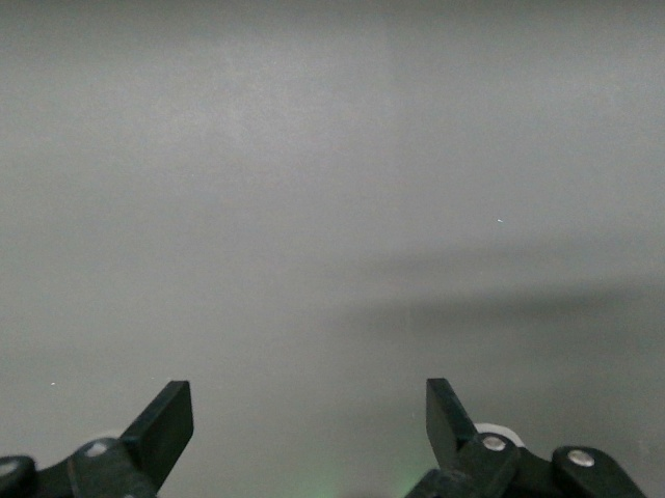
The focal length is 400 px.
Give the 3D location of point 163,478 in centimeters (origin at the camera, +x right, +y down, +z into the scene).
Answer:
(-5.5, 7.2, 12.7)

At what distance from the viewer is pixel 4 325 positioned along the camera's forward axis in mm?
612

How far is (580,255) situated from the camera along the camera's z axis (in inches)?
22.56

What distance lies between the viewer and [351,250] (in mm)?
577

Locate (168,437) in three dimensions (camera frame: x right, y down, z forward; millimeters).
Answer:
(-54, 60, 130)

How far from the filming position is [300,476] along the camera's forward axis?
0.662m

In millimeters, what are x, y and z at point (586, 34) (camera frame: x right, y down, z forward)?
(320, -280, 510)

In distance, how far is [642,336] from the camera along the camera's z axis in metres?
0.598

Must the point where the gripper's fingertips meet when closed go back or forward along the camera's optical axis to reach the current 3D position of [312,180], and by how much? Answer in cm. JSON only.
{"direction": "forward", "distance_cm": 39.2}

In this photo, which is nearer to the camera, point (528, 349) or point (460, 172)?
point (460, 172)

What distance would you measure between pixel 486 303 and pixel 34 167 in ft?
2.207

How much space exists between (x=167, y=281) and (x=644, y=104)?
0.701 meters

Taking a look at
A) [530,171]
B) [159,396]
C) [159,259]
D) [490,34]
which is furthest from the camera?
[159,259]

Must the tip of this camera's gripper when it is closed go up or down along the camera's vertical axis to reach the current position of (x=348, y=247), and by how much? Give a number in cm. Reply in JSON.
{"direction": "up", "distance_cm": 7.1}

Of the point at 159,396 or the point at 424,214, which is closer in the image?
the point at 159,396

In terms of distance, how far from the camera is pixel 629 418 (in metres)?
0.628

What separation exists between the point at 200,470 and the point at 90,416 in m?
0.196

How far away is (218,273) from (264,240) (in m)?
0.085

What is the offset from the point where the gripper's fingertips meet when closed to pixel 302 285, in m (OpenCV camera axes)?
(-0.038, -0.015, 0.425)

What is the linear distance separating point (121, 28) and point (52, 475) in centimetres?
58.0

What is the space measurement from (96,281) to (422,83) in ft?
1.783

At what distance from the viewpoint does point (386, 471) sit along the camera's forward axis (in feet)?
2.153

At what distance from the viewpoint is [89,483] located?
0.091m

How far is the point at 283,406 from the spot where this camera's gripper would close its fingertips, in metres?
0.507

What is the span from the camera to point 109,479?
3.58 inches

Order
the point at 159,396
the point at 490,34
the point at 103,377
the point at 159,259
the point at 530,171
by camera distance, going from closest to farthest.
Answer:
1. the point at 159,396
2. the point at 490,34
3. the point at 530,171
4. the point at 159,259
5. the point at 103,377

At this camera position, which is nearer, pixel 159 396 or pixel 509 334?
pixel 159 396
